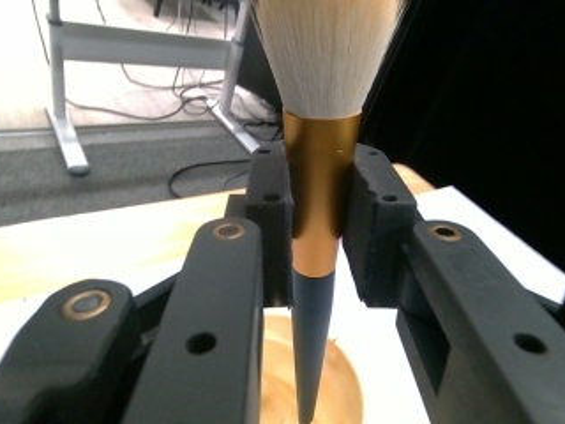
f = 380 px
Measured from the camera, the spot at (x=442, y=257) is 7.2 centimeters away.
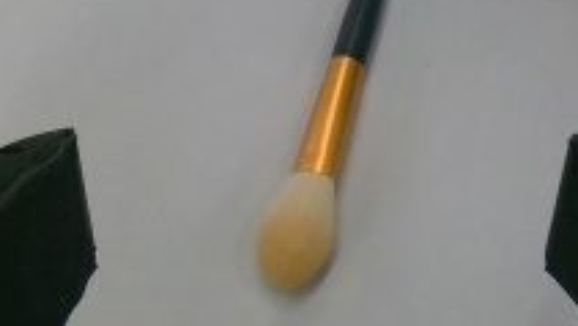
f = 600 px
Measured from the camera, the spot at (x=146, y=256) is 19.5 centimeters away.
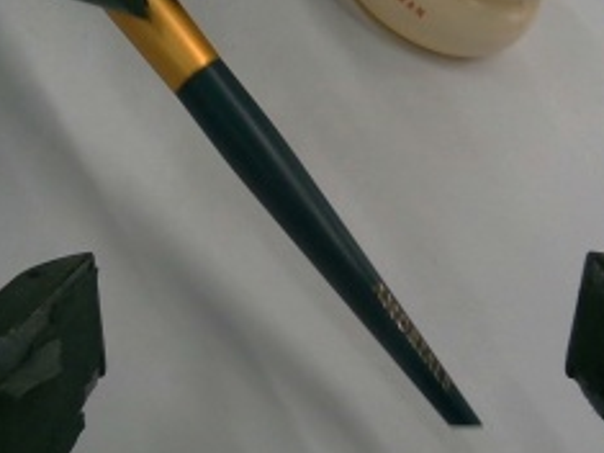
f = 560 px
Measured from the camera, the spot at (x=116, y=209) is 16.0 centimeters away.
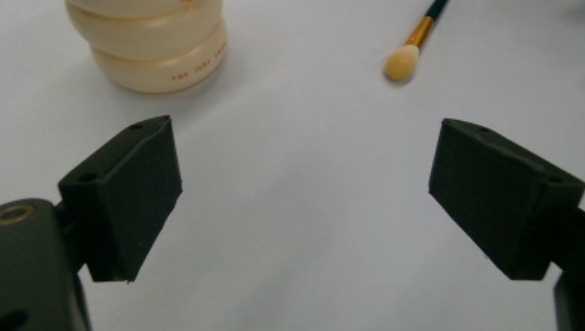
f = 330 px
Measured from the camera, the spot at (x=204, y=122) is 23.8 centimeters away.
